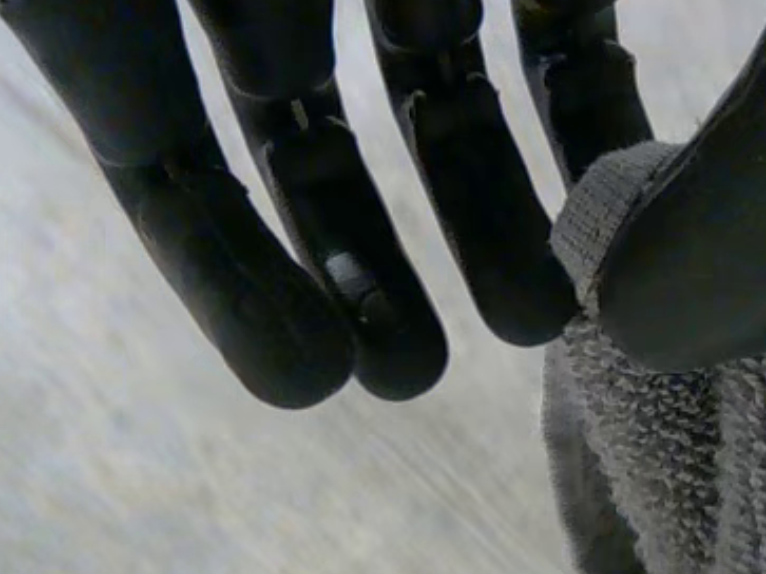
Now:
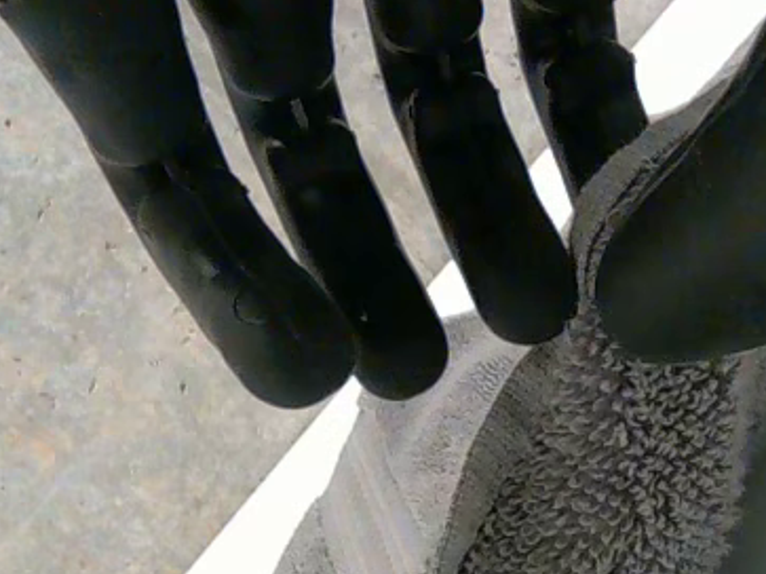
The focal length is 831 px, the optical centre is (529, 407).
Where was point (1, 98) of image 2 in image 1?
[282, 551]
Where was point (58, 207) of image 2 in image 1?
out of view
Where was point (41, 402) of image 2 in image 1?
out of view
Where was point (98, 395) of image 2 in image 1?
out of view
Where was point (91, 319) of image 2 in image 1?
out of view
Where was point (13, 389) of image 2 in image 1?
out of view
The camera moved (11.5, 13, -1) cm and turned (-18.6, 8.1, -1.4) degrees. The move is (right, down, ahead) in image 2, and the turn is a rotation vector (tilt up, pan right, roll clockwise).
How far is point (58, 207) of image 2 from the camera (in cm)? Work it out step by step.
In image 1: out of view, so can't triangulate
Depth ~ 62.2 cm
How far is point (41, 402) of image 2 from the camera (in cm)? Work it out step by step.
In image 1: out of view, so can't triangulate
Depth ~ 62.6 cm
